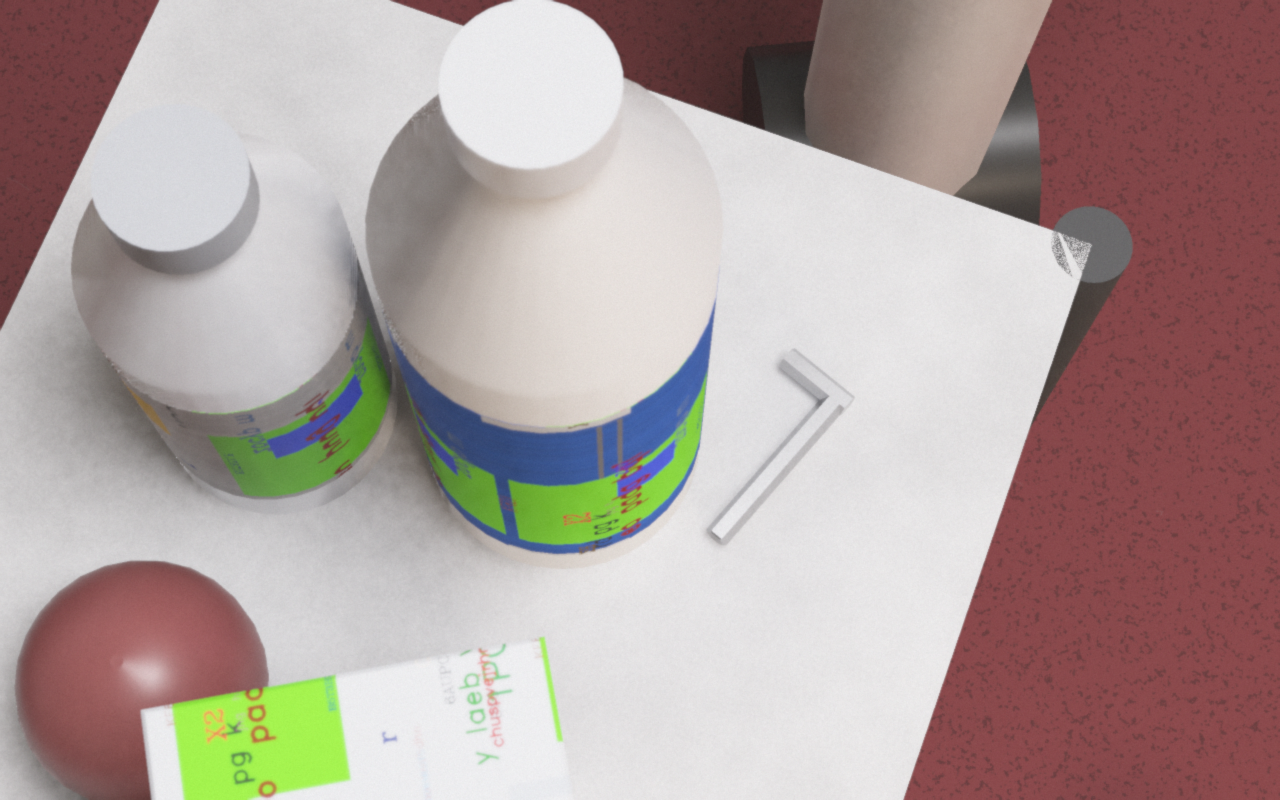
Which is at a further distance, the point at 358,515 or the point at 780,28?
the point at 780,28

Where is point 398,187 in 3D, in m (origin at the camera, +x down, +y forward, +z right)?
(-0.039, 0.423, -0.044)

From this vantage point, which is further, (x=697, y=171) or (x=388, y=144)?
(x=388, y=144)

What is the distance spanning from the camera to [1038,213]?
0.953 meters

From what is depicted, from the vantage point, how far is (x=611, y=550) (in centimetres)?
55.7

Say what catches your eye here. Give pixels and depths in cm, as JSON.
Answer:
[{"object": "bottle", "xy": [549, 288], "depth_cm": 40.8}, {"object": "ball", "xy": [127, 668], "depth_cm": 50.2}]

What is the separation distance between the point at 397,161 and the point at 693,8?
2.399 feet

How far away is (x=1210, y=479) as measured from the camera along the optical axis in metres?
1.072

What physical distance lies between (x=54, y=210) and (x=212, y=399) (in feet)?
2.185

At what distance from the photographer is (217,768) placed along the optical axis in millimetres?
384

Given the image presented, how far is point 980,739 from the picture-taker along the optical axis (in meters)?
1.037

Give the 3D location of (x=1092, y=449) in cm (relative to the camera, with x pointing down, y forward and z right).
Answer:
(2.3, 107.6, 21.0)

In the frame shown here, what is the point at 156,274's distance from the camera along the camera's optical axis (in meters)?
0.451

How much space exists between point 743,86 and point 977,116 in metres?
0.183

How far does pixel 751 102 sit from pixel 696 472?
436 mm

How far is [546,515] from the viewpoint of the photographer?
51.5 centimetres

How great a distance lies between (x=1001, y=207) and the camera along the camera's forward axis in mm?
950

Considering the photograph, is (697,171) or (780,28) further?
(780,28)
